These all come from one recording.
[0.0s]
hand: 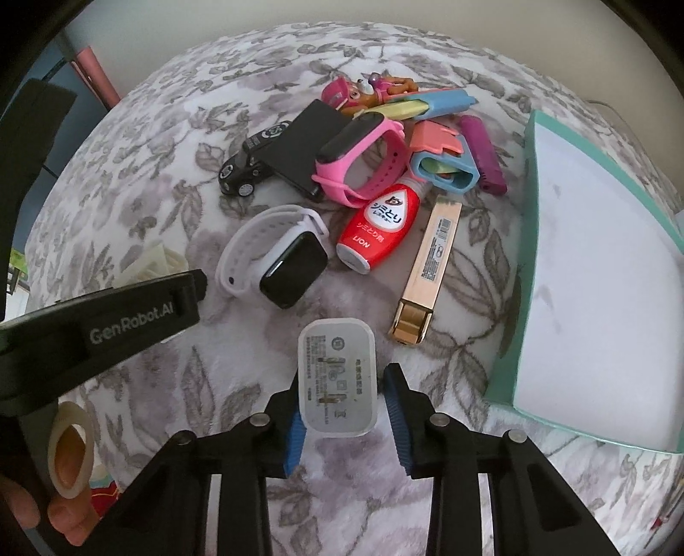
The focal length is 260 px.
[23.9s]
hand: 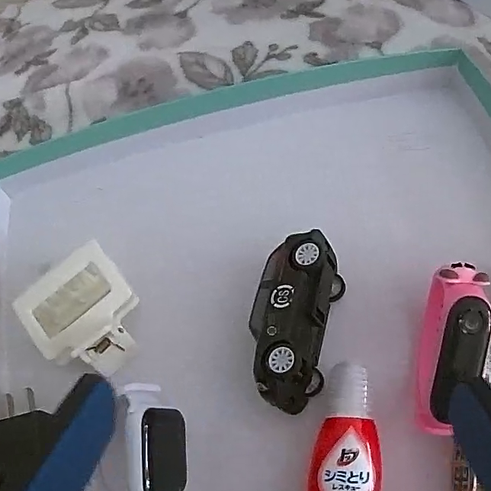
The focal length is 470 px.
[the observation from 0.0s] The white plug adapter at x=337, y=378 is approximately 1.1 in in width.
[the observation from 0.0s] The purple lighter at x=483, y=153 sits 5.8 in from the camera.
